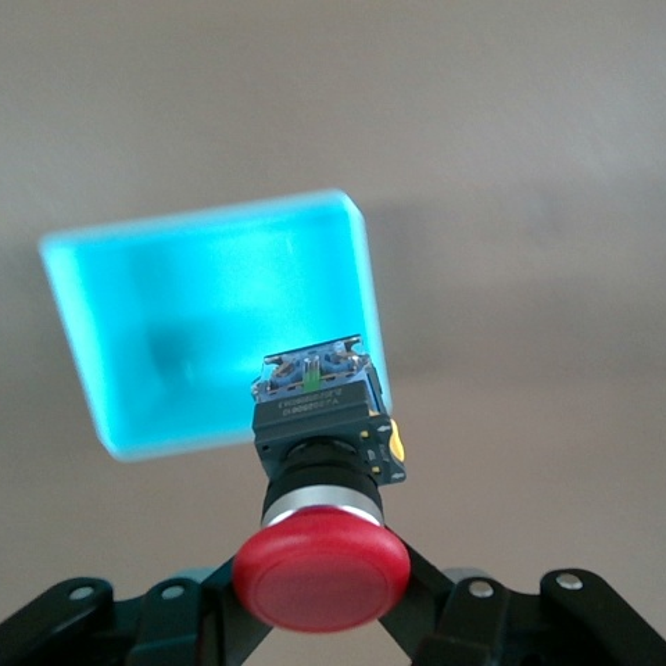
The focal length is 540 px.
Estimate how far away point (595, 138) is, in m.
0.31
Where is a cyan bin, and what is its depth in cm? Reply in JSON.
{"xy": [197, 318], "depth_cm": 32.4}
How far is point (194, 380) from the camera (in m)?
0.33
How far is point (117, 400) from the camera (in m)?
0.30
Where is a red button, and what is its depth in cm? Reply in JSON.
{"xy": [322, 568], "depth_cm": 11.1}
